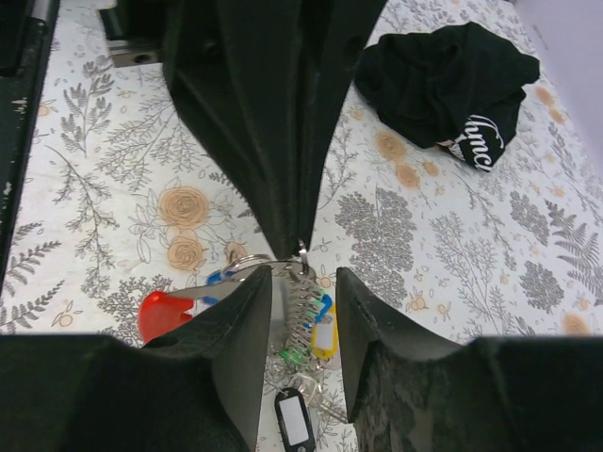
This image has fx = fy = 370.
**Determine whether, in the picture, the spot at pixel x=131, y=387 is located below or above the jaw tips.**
In the picture, the spot at pixel x=131, y=387 is below the jaw tips.

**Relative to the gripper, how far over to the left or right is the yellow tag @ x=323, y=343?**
1.6 centimetres right, approximately.

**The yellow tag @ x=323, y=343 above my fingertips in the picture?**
No.

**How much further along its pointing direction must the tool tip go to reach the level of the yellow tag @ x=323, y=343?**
Around 3.8 centimetres forward.

